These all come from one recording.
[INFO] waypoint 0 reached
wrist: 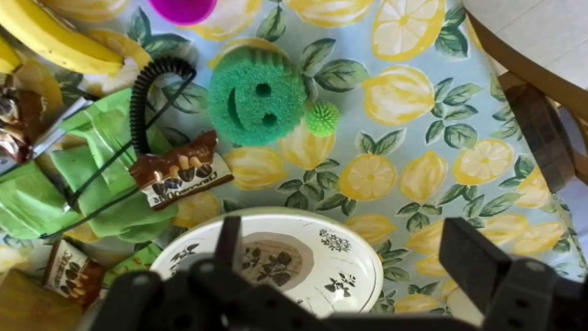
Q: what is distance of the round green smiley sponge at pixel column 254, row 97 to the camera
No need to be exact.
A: About 362 mm.
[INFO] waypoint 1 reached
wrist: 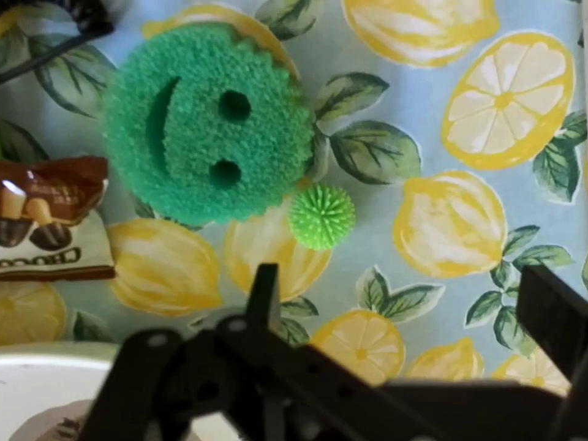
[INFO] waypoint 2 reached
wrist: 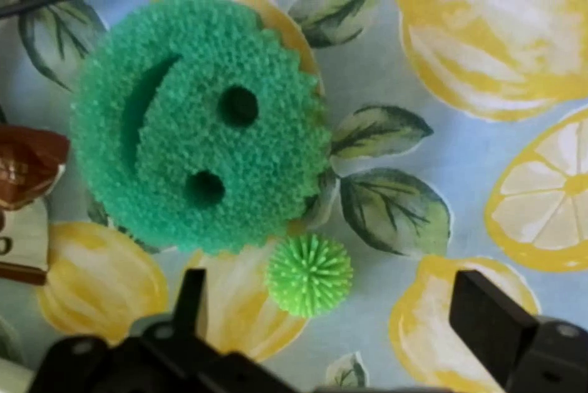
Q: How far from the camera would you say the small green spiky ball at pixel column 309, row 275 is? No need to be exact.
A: Estimated at 196 mm.
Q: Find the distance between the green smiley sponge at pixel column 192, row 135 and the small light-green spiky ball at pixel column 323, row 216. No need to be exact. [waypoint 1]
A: Close to 80 mm.
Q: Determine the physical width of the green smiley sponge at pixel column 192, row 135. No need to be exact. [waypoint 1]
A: About 96 mm, judging by the image.
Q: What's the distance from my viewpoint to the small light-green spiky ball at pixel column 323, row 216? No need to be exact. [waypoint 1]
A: Close to 246 mm.
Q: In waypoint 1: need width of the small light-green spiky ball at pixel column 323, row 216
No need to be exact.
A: I'd put it at 37 mm.
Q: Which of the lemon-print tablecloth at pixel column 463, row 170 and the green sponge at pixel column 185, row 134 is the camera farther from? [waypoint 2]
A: The farther one is the lemon-print tablecloth.
